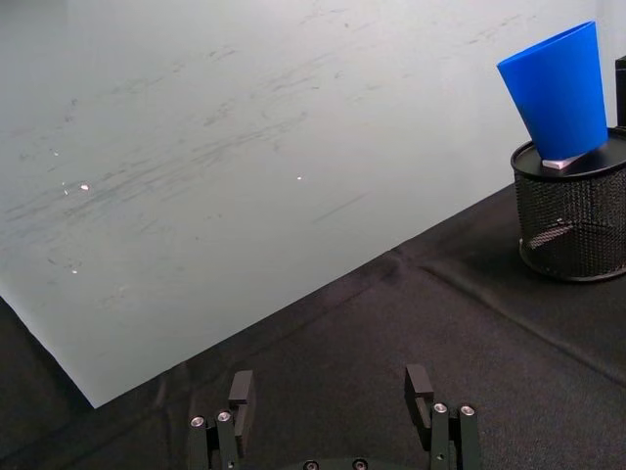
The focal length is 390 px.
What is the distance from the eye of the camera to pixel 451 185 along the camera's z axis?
0.814 metres

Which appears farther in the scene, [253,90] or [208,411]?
[253,90]

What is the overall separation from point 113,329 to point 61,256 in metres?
0.153

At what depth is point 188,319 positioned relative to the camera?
70.0 cm

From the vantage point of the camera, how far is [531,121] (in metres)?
0.281

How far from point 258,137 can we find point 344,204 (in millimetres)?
207

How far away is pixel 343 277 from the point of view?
1.448 feet

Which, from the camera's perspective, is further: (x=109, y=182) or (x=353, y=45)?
(x=353, y=45)

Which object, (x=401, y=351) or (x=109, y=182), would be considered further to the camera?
(x=109, y=182)

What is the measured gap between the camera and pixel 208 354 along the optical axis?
40.6cm

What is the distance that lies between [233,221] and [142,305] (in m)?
0.214

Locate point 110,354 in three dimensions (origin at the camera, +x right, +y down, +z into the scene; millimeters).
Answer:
(-358, 220, 668)

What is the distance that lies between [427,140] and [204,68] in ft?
1.430

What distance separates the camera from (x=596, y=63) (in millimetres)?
258

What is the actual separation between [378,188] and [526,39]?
432 mm

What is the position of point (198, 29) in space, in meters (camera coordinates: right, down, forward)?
(-0.177, -0.301, 0.578)

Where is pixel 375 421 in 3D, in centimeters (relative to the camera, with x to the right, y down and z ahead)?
(4.2, 13.3, 26.5)

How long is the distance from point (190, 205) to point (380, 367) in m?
0.453

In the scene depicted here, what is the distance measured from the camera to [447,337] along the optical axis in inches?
12.11

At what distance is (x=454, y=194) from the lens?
2.704ft

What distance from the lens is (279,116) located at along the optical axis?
654mm

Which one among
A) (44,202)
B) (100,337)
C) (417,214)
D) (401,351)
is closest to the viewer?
(401,351)

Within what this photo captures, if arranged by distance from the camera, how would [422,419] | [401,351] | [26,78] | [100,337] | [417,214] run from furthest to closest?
[417,214] → [100,337] → [26,78] → [401,351] → [422,419]
